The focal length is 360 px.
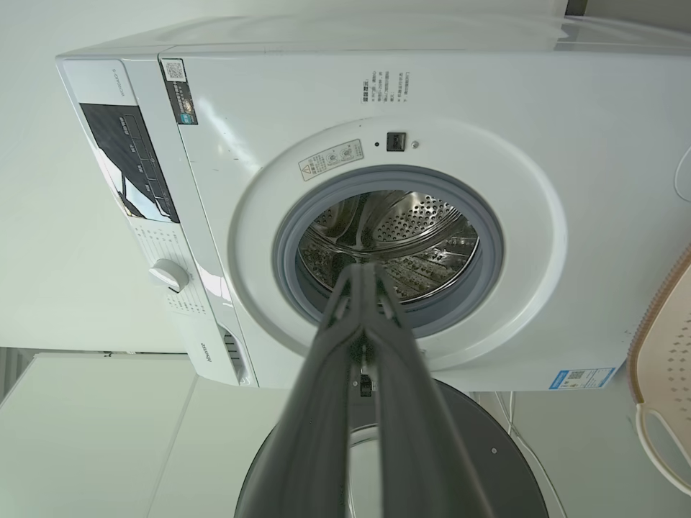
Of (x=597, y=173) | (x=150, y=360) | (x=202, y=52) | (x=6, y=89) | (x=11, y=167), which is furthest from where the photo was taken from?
(x=150, y=360)

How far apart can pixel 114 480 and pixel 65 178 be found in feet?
3.449

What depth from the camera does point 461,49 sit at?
1.120ft

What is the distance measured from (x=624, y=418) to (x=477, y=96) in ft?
2.393

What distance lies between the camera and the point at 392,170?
442 mm

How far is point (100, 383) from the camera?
1.603m

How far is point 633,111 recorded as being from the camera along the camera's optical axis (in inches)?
14.46

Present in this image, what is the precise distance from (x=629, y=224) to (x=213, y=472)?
4.581 ft

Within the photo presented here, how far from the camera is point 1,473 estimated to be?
1.267 metres

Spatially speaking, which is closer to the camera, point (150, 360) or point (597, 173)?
point (597, 173)

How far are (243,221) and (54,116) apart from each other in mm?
1000

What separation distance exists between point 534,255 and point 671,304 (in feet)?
0.574

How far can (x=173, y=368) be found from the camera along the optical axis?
64.63 inches

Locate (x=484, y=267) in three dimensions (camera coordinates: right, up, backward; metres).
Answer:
(0.209, -0.013, -0.532)

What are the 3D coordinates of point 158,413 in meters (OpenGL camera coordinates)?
(-0.756, -0.623, -1.455)

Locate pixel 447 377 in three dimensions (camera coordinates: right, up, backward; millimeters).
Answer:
(195, -227, -679)

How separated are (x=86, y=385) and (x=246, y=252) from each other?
1.590 m

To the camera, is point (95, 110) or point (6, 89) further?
point (6, 89)

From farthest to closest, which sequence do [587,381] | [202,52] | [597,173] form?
[587,381], [597,173], [202,52]

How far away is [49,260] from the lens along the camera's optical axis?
1.427 meters

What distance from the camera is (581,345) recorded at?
2.022 ft

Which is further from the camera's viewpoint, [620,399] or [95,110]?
[620,399]

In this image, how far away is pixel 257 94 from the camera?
14.65 inches
